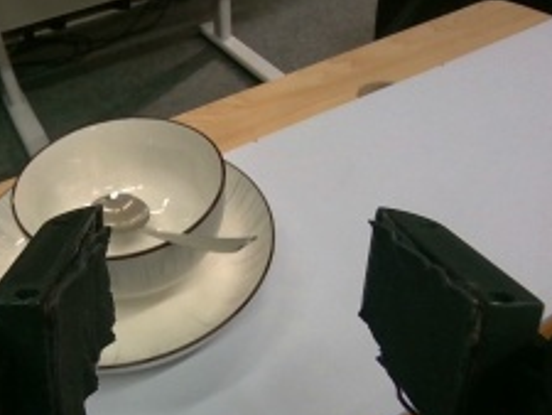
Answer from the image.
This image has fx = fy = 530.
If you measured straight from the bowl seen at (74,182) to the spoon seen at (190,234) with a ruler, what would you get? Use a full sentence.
A string stretched from the bowl seen at (74,182) to the spoon seen at (190,234) would measure 9.9 cm.

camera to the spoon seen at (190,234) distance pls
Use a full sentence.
The spoon seen at (190,234) lies at roughly 24.9 cm from the camera.

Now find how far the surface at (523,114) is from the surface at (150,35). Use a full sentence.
The distance of the surface at (150,35) from the surface at (523,114) is about 174.2 cm.

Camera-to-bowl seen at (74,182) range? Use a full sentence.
The camera sees the bowl seen at (74,182) at a depth of 30.3 cm.

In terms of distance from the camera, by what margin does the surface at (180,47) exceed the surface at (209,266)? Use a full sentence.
The surface at (180,47) is more remote from the camera than the surface at (209,266) by 158.0 cm.

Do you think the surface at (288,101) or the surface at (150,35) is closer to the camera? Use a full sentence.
Comparing the surface at (288,101) and the surface at (150,35), the smaller distance from the camera belongs to the surface at (288,101).

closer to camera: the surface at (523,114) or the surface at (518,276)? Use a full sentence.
Of the surface at (523,114) and the surface at (518,276), the shallower in depth is the surface at (518,276).

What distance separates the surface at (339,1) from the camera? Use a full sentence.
The surface at (339,1) lies at roughly 213.5 cm from the camera.

